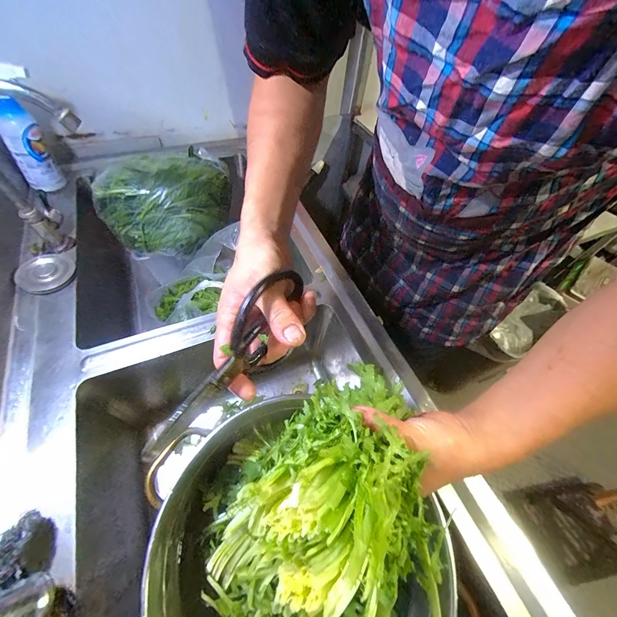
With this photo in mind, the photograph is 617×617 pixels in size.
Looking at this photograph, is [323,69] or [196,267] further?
[196,267]

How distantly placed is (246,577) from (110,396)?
1.112ft

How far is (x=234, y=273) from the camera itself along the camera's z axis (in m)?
0.299

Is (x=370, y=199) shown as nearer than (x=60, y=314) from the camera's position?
No

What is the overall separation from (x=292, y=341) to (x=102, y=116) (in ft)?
2.755

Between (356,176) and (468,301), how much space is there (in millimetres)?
774

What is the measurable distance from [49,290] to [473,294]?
74.3cm

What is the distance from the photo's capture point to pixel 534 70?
179mm

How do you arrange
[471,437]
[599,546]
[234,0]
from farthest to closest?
[599,546], [234,0], [471,437]

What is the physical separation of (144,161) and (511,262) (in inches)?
30.15

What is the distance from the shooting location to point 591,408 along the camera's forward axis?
0.258m

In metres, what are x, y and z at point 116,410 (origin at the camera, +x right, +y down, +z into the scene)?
(-0.331, 0.177, 0.493)

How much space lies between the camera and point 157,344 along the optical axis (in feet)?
1.502

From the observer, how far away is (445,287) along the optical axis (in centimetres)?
52.4

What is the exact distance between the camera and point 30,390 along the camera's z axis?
407mm

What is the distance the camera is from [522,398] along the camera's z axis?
0.912ft

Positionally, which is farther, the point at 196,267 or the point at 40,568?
the point at 196,267

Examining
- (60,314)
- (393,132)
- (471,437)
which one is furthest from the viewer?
(60,314)

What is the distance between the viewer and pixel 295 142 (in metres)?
0.351

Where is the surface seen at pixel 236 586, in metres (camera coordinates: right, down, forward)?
(-0.096, 0.372, 0.381)

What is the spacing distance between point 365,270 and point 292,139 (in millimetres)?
350

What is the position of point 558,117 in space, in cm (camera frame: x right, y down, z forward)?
(17.3, -13.2, 19.8)

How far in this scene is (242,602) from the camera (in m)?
0.374
